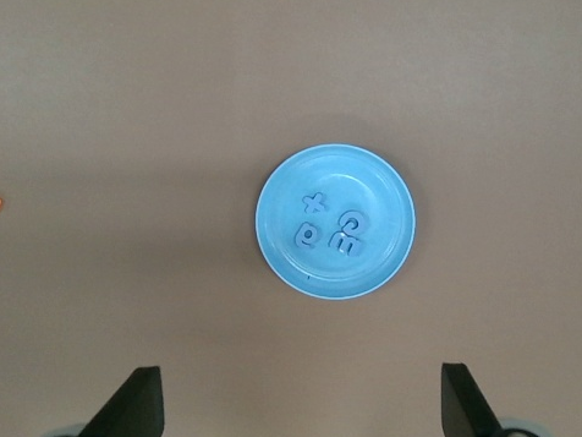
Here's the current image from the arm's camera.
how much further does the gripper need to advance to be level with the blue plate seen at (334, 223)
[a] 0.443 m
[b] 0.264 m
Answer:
a
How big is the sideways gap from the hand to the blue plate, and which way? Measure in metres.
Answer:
Right 0.017 m
